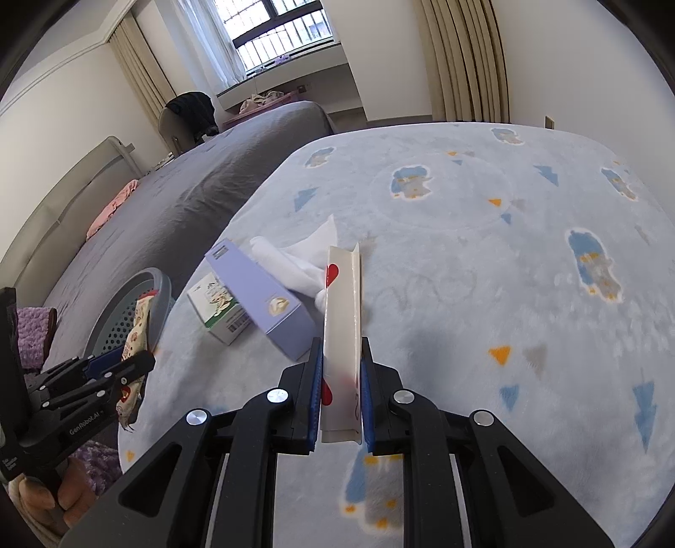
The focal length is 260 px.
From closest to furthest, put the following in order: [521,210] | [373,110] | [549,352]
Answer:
1. [549,352]
2. [521,210]
3. [373,110]

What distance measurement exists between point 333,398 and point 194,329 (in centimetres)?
21.7

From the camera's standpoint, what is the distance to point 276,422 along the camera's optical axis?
69 mm

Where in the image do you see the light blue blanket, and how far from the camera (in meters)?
(464, 253), 0.205 meters

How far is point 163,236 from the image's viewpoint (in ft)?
1.59

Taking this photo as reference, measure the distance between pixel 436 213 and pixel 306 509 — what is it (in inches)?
10.97

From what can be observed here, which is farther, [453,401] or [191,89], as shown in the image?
[191,89]

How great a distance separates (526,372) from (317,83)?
2722 mm

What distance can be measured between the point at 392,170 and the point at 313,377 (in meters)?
0.32

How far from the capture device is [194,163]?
2.545 feet

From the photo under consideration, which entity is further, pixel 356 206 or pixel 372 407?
pixel 356 206

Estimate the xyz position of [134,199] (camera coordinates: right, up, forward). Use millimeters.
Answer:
(-1164, 501, 1066)

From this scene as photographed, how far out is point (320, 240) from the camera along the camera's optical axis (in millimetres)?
222

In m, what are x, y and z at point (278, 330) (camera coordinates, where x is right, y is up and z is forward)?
(-0.040, -0.028, 0.163)

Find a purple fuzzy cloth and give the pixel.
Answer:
(36, 333)

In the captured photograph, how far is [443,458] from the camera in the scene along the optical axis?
1.95 inches

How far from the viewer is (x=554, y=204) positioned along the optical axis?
0.666 feet

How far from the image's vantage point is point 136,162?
182.1 centimetres

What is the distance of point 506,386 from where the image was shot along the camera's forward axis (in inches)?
5.14
